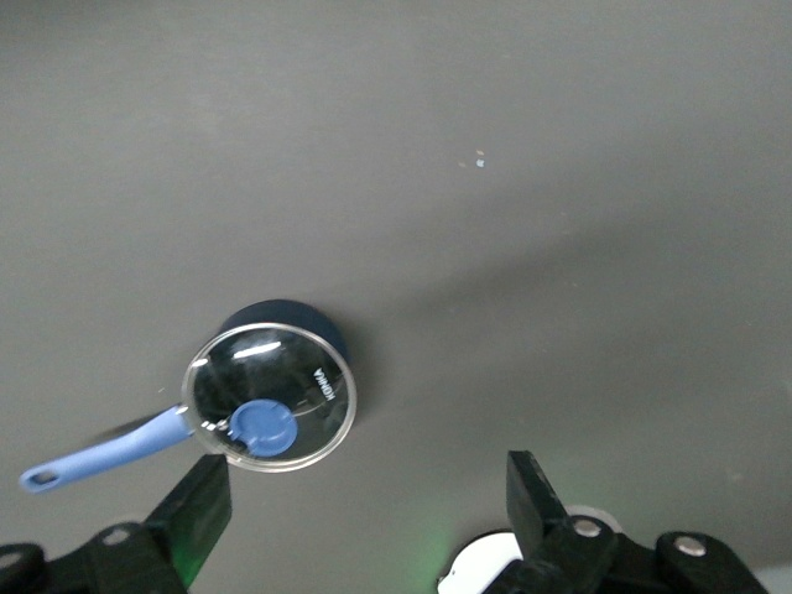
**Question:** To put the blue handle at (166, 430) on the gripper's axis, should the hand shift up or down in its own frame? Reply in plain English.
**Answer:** In the gripper's own frame, pointing straight at the blue handle at (166, 430) requires the gripper to move down.

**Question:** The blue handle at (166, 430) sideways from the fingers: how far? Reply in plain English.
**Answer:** The lateral offset of the blue handle at (166, 430) from the gripper fingertips is 23.7 centimeters left.

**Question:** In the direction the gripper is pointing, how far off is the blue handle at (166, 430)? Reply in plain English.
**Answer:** Along the gripper's pointing direction, the blue handle at (166, 430) lies ahead of the fingertips by 33.2 centimeters.

